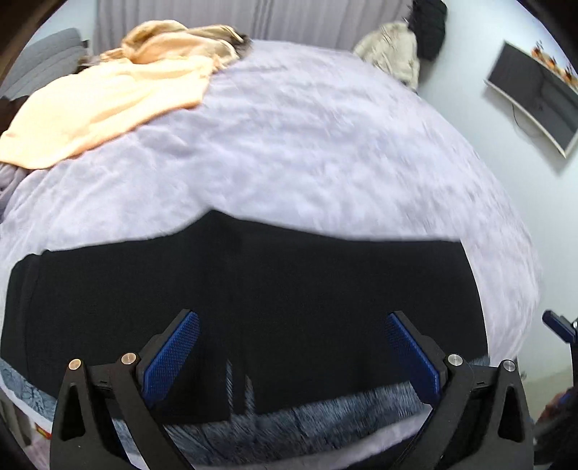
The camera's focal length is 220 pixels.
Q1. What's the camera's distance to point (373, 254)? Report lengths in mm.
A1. It's 191 mm away.

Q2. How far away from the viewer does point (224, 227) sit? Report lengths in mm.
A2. Depth: 190 mm.

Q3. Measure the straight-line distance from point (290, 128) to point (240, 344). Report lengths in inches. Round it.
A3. I get 13 in.

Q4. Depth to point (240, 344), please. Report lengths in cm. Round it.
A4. Maybe 14 cm.

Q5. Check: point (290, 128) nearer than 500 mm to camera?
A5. Yes.

